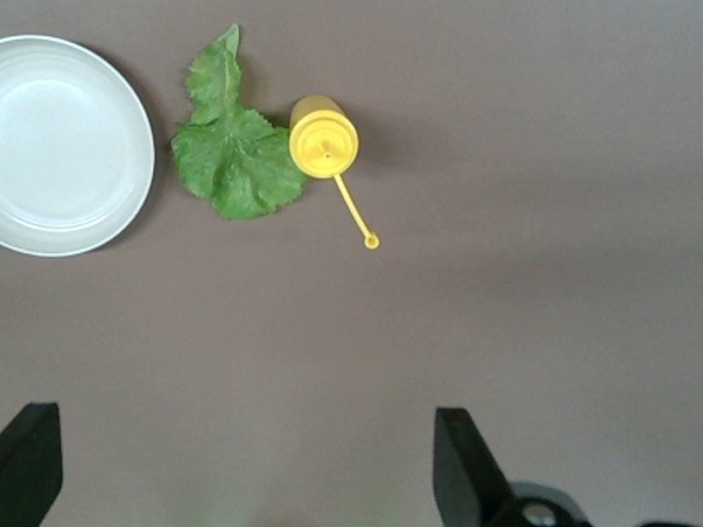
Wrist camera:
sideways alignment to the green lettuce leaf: Left 1.6 in
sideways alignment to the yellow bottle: Right 1.2 in
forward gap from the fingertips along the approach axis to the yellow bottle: 10.9 in
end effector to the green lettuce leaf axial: 16.3 in
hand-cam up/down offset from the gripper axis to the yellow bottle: Up 2.4 in
